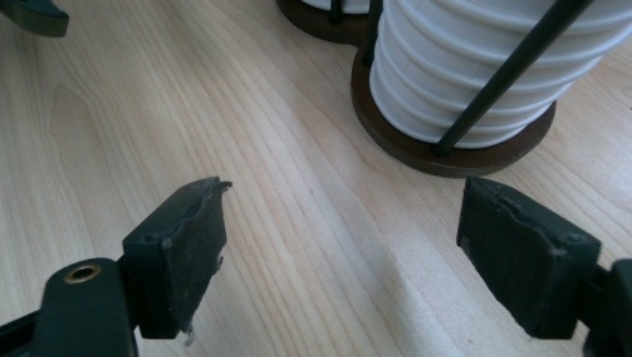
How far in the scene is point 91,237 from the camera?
0.156 metres

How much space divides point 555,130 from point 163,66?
0.227m

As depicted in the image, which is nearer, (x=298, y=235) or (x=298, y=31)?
(x=298, y=235)

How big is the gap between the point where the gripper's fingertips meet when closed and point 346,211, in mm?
46

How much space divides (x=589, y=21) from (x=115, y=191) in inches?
7.87

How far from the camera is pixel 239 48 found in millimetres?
200

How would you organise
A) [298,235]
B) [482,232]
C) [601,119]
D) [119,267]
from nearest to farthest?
[119,267] → [482,232] → [298,235] → [601,119]

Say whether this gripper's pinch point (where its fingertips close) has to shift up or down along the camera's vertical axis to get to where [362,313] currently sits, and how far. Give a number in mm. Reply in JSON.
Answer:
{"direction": "down", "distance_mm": 50}

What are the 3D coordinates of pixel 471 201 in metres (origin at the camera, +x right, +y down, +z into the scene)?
(0.045, 0.006, 0.092)

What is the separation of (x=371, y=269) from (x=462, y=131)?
71 mm

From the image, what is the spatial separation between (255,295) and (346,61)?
140mm

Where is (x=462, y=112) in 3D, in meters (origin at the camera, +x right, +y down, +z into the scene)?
(0.059, -0.027, 0.129)

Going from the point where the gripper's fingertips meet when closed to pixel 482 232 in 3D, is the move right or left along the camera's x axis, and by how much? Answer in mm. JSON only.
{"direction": "right", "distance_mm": 37}

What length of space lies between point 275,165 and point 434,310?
3.97 inches

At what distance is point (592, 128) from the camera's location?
0.172 m

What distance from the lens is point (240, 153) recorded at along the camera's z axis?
6.76 inches

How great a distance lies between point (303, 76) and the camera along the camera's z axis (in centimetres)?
19.0

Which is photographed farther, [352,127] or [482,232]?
[352,127]

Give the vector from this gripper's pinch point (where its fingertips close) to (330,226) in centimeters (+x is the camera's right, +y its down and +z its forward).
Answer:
(-0.2, 1.5, 4.3)

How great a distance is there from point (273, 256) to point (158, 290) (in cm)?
8.7

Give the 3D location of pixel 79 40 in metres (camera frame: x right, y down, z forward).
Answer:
(-0.152, -0.090, 0.207)

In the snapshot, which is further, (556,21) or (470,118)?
(470,118)

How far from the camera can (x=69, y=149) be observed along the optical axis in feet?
0.577

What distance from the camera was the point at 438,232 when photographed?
5.99 inches

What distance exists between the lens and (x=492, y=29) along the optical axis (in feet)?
0.316

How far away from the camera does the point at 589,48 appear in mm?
98

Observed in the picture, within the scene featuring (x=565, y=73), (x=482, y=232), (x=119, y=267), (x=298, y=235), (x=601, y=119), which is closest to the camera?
(x=119, y=267)
